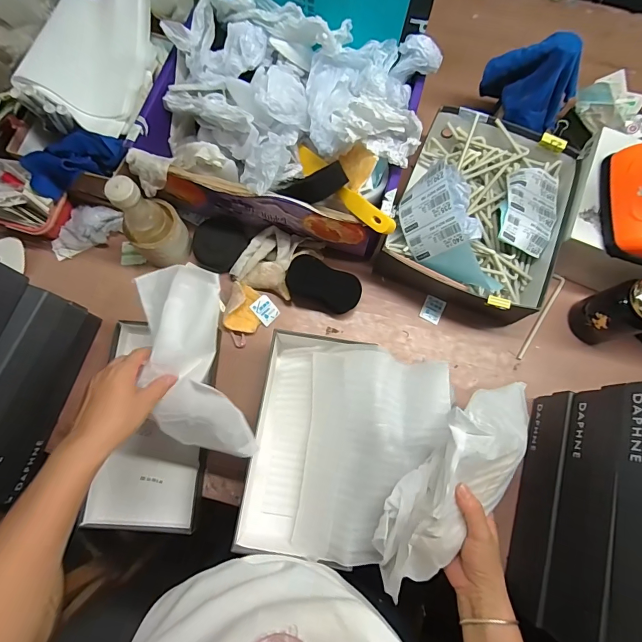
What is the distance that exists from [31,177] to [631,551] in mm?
916

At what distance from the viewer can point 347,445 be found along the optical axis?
1.680 ft

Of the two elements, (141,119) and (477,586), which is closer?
(477,586)

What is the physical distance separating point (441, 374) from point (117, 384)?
0.400 metres

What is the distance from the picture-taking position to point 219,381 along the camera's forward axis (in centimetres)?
62.3

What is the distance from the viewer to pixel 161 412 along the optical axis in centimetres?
45.5

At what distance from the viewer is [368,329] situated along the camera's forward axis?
64.9 centimetres

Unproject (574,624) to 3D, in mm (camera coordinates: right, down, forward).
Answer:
(275, 329, 410)

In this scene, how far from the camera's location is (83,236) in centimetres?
66.1

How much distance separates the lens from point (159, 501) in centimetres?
57.3

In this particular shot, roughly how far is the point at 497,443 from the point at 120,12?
0.888 meters

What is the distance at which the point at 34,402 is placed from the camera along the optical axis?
50.7cm

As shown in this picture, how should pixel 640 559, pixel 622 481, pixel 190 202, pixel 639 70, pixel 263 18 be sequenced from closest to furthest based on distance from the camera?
pixel 640 559, pixel 622 481, pixel 263 18, pixel 190 202, pixel 639 70

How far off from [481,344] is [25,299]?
2.178 ft

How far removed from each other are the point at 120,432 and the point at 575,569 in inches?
20.79

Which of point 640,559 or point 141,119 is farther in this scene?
point 141,119

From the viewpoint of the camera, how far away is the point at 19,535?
31.8cm

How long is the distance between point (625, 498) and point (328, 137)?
56.1cm

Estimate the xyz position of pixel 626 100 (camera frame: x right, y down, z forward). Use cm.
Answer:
(55.5, -40.1, 68.6)

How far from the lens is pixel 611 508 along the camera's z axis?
410 millimetres

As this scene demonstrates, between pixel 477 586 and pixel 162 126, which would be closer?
pixel 477 586

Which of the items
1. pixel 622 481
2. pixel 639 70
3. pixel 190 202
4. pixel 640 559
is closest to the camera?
pixel 640 559

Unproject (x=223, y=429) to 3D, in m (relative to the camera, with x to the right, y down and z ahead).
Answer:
(-0.126, 0.140, 0.487)
